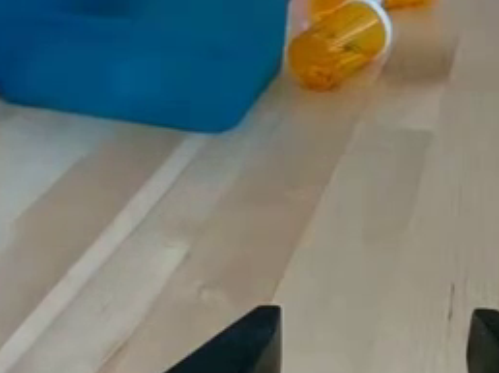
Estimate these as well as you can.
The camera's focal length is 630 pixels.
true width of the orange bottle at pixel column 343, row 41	4 cm
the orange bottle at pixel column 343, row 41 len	8 cm
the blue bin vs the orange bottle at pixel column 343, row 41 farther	the orange bottle
